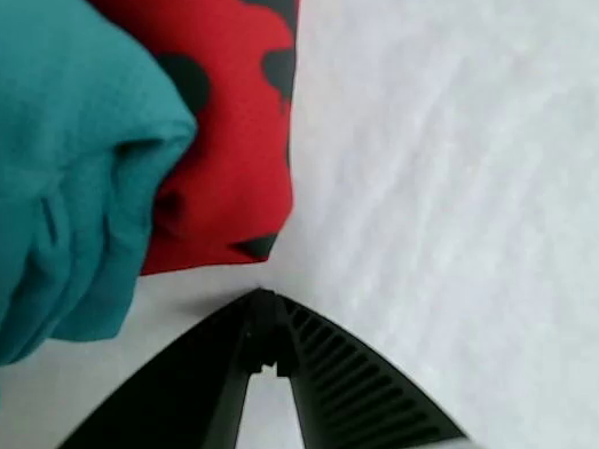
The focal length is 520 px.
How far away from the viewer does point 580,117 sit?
107mm

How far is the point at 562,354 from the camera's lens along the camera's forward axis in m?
0.122

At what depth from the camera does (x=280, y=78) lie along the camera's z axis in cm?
8.7

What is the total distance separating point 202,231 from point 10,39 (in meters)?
0.041

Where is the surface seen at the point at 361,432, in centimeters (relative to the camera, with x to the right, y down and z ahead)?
(1.0, 3.3, 8.4)

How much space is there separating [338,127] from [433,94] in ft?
0.067

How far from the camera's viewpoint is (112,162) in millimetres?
82

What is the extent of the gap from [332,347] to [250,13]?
0.213ft

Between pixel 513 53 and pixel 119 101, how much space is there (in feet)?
0.252

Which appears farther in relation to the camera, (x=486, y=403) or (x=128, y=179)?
(x=486, y=403)

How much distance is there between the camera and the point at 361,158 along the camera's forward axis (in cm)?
11.1

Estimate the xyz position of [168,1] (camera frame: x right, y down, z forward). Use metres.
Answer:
(-0.019, -0.032, 0.075)

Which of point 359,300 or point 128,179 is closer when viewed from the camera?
point 128,179

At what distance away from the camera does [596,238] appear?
0.114 metres

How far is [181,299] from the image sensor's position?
123 millimetres

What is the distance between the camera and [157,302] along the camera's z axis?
0.123 meters

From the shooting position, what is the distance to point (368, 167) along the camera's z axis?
11.2cm

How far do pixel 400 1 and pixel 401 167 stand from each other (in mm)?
33

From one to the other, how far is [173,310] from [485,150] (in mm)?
79

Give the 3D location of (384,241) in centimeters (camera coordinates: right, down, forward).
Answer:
(1.9, 0.4, 11.6)
